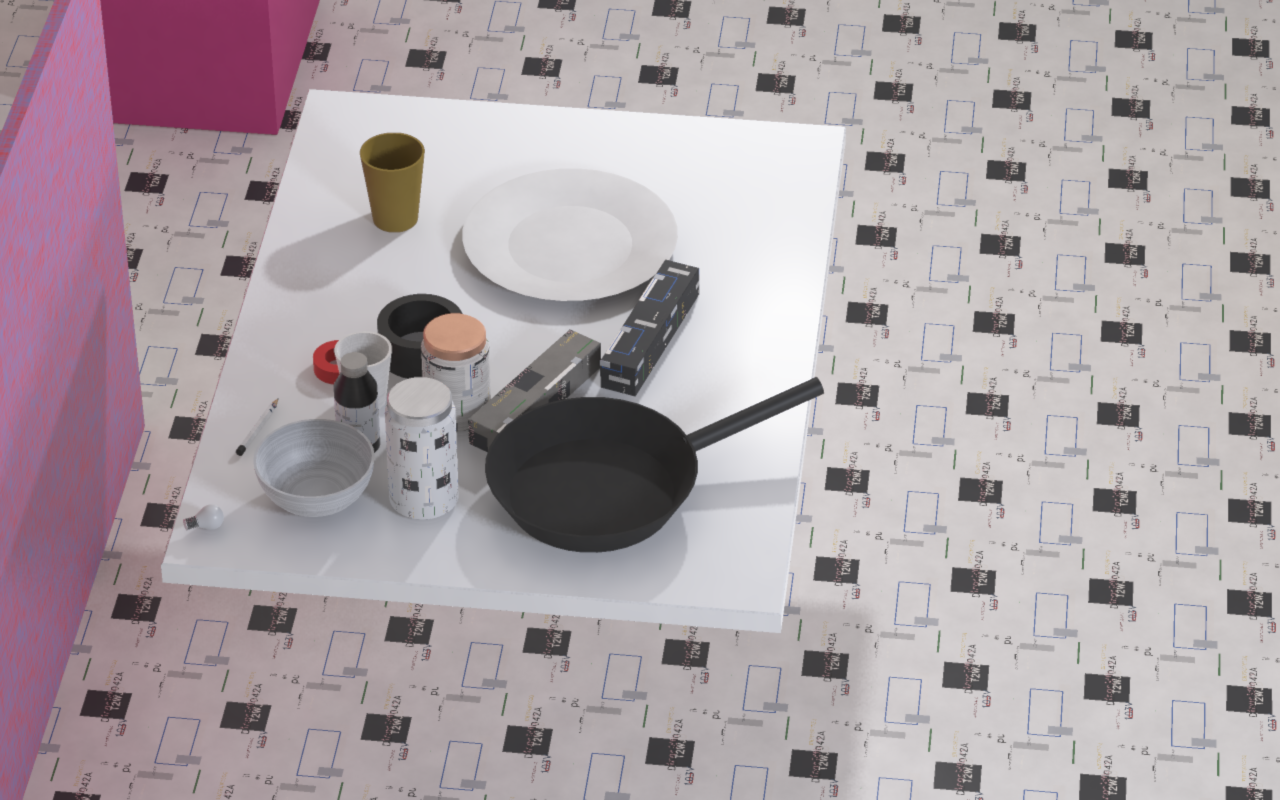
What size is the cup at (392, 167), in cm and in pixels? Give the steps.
True span: about 12.2 cm
Endpoints: (392, 132), (392, 232)
Span in pixels = 232 - 132 = 100 px
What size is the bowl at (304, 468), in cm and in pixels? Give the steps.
True span: about 13.3 cm
Endpoints: (254, 468), (372, 468)
Span in pixels = 372 - 254 = 118 px
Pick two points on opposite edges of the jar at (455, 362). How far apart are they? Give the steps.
True span: about 13.5 cm
Endpoints: (453, 314), (458, 430)
Span in pixels = sqrt((458 - 453)^2 + (430 - 314)^2) = 116 px
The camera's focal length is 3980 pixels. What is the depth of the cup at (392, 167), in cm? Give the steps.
Depth = focal length * true span / span in pixels = 3980 * 12.2 / 100 = 485.6 cm
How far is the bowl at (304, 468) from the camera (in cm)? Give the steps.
Depth = focal length * true span / span in pixels = 3980 * 13.3 / 118 = 448.6 cm
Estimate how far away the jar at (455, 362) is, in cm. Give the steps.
Depth = focal length * true span / span in pixels = 3980 * 13.5 / 116 = 463.2 cm
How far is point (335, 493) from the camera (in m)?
4.414
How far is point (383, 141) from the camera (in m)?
4.855
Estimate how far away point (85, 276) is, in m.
5.096
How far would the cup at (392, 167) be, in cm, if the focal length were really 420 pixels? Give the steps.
Depth = focal length * true span / span in pixels = 420 * 12.2 / 100 = 51.2 cm
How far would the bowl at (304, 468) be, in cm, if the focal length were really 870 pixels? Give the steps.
Depth = focal length * true span / span in pixels = 870 * 13.3 / 118 = 98.1 cm
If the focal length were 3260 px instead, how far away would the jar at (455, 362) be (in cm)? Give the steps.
Depth = focal length * true span / span in pixels = 3260 * 13.5 / 116 = 379.4 cm
